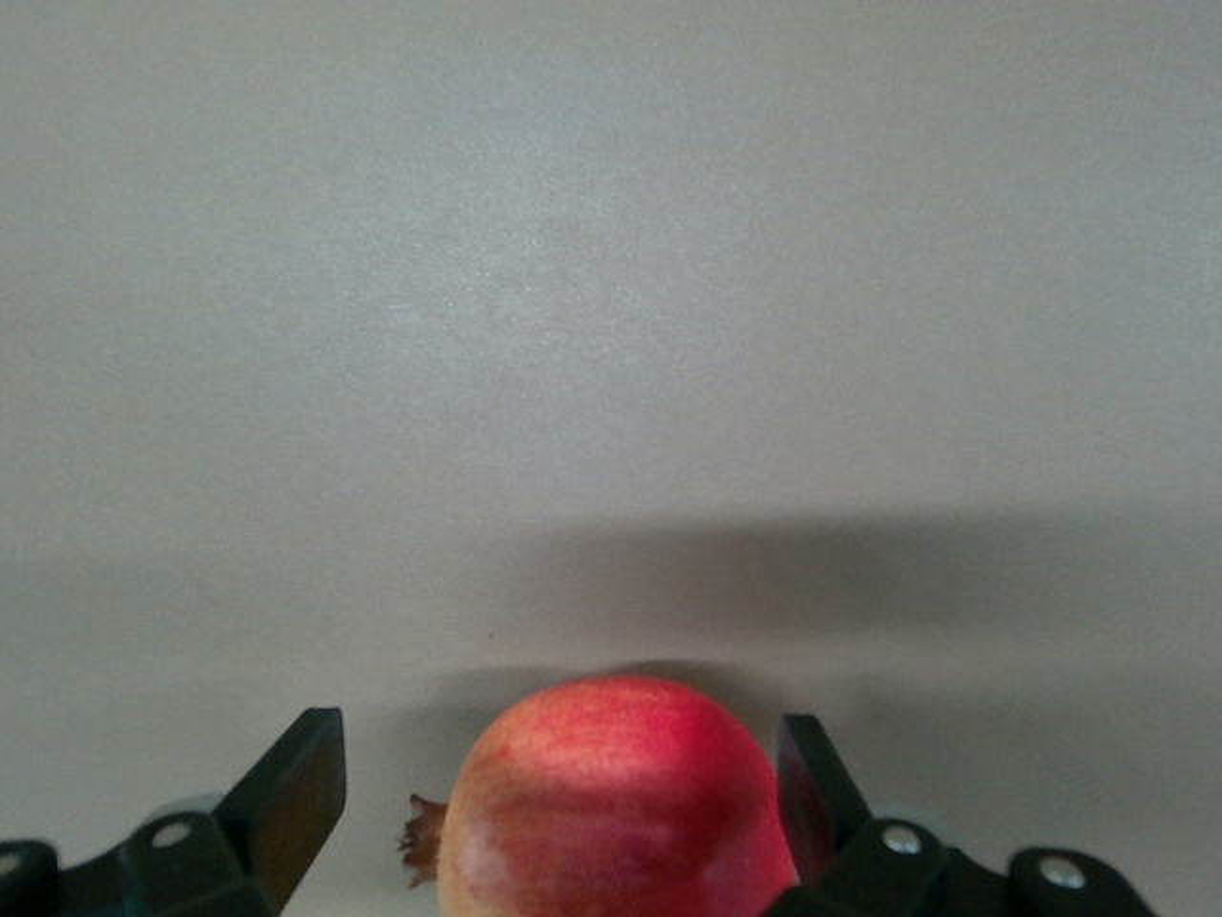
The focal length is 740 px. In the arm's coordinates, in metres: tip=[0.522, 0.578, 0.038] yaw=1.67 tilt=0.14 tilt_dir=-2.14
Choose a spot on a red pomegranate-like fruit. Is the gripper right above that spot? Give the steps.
Red pomegranate-like fruit: pixel (611, 803)
Going straight down, the gripper lands at: (567, 730)
Offset right in the picture ~ 0.011 m
Offset up in the picture ~ -0.011 m
Picture right, in the arm's axes = (cos(yaw), sin(yaw)) = (cos(1.67), sin(1.67)) = (-0.099, 0.995)
Picture up, in the arm's axes = (-sin(yaw), cos(yaw)) = (-0.995, -0.099)
Move = offset right * picture right + offset up * picture up = 0.011 * (-0.099, 0.995) + (-0.011) * (-0.995, -0.099) = (0.010, 0.012) m
Goal = tip + move = (0.522, 0.578) + (0.010, 0.012) = (0.532, 0.590) m
Length of the move = sqrt(0.010**2 + 0.012**2) = 0.016 m
Lined up (within 0.02 m)? 0.016 < 0.02, so yes
